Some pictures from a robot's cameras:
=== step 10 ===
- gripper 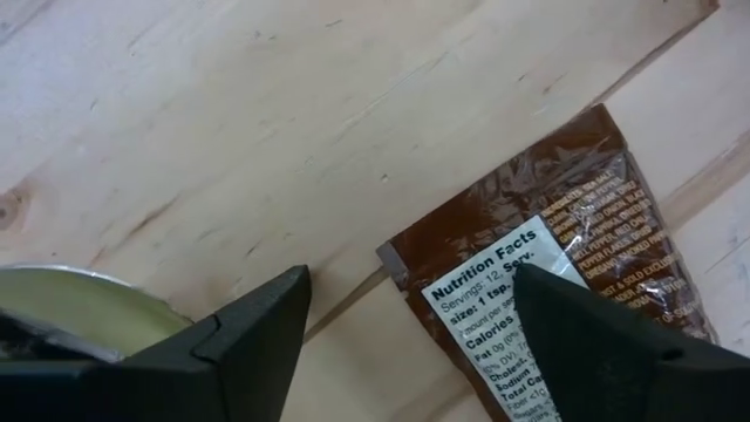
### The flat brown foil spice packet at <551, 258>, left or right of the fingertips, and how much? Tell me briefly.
Probably 3.5 cm right.

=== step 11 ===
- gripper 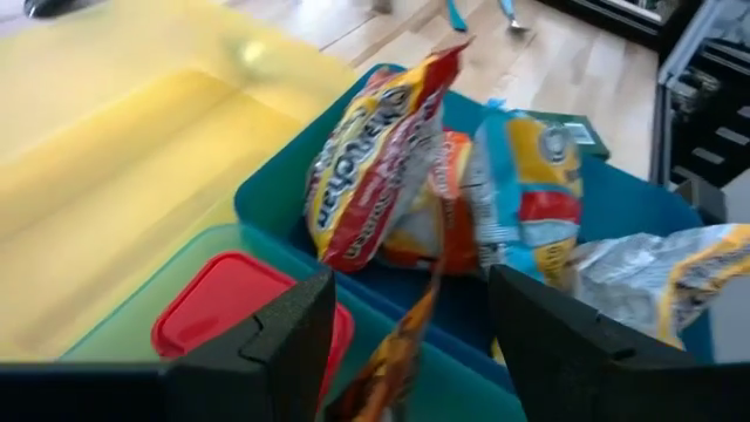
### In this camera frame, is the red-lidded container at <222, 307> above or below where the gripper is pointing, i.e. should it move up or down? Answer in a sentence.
Nudge it down.

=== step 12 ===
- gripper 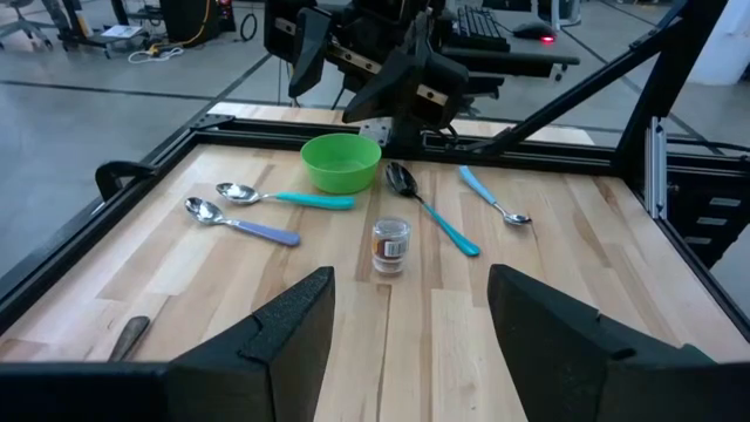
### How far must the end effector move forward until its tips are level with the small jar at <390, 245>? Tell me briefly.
Estimated 27.1 cm.

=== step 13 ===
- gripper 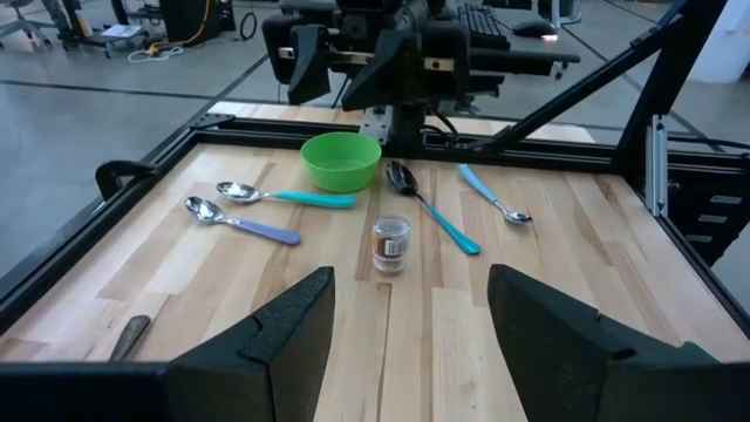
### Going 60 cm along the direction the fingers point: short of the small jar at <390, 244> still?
Nope.

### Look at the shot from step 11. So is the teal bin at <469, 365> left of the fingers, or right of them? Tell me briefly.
Going by the photo, right.

